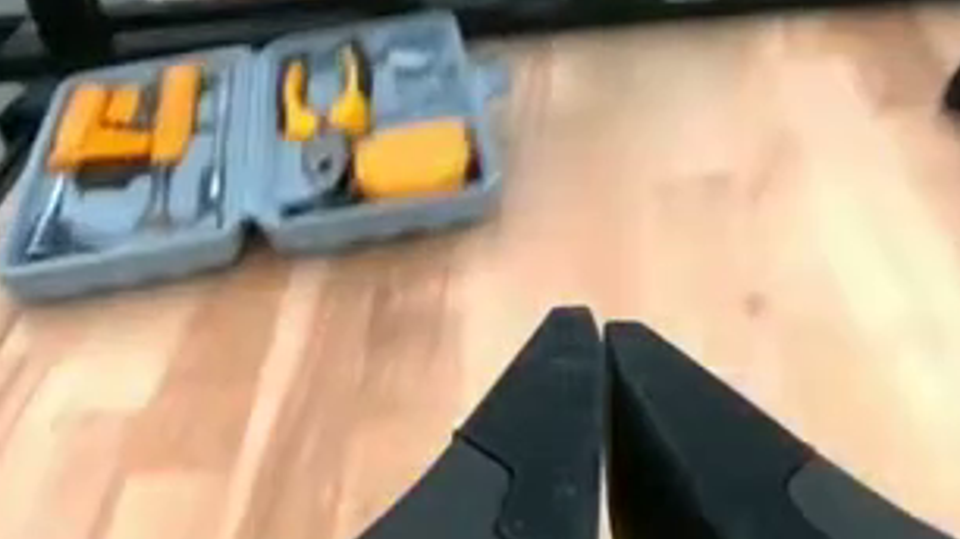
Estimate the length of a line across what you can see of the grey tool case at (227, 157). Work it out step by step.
Physical size ~ 25.2 cm
Endpoints: (16, 194), (489, 113)
Apparent size = sqrt((489 - 16)**2 + (194 - 113)**2) = 480 px
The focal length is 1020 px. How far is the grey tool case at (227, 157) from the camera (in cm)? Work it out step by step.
Depth = focal length * physical size / apparent size = 1020 * 25.2 / 480 = 53.5 cm
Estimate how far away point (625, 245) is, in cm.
48.0
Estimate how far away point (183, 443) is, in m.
0.408
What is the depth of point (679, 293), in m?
0.450
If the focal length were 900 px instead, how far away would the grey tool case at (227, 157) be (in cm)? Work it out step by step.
Depth = focal length * physical size / apparent size = 900 * 25.2 / 480 = 47.2 cm
